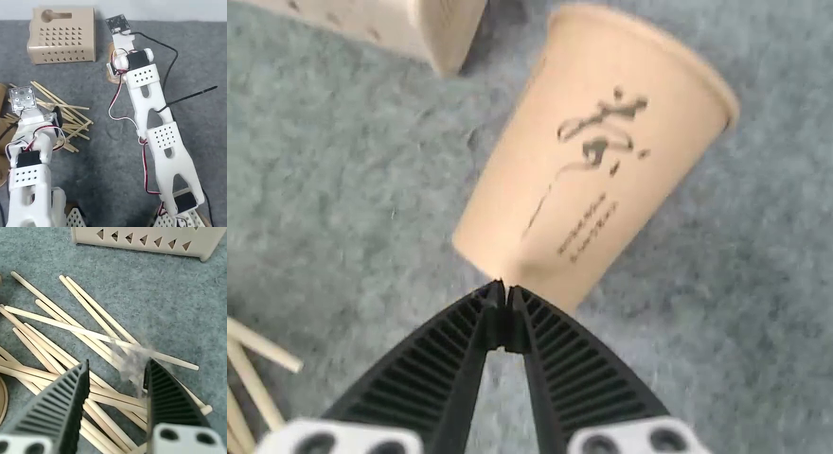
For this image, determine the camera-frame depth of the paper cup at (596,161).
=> 5.2 in
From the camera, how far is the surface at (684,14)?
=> 7.4 in
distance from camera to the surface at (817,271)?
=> 7.3 in
